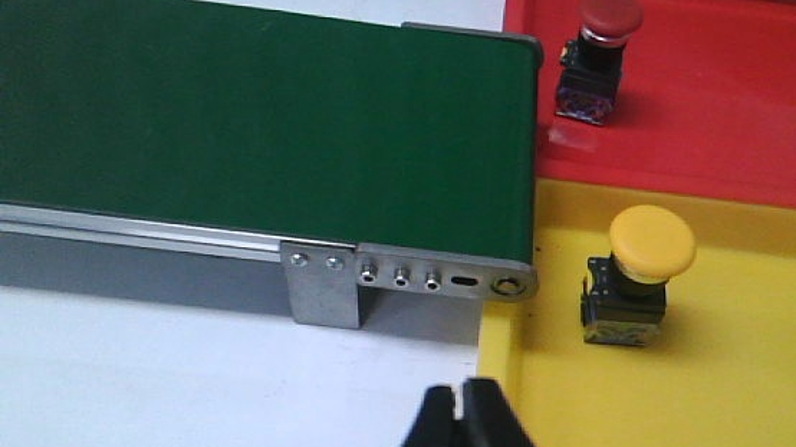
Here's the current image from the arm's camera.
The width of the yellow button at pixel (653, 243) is 0.04 m.
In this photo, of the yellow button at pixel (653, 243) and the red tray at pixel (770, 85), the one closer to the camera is the yellow button.
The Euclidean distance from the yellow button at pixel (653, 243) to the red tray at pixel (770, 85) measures 0.25 m.
